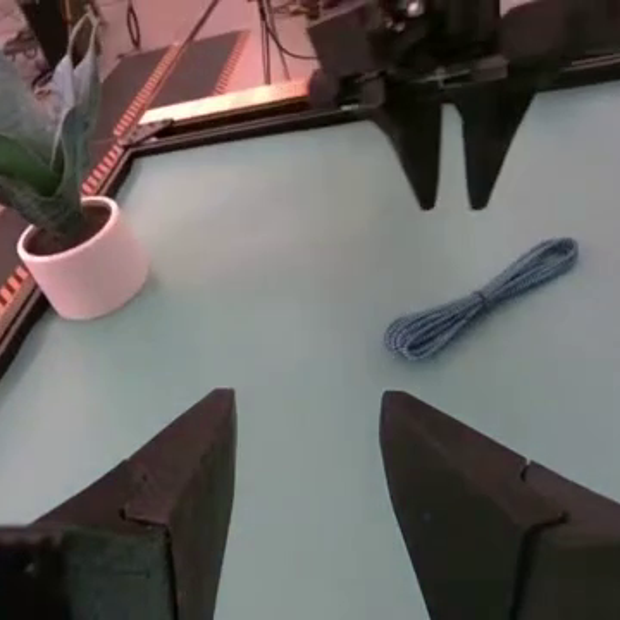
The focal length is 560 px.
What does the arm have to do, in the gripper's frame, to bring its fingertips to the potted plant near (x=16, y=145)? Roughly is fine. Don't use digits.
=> Left nineteen centimetres, up three centimetres, forward thirty-three centimetres
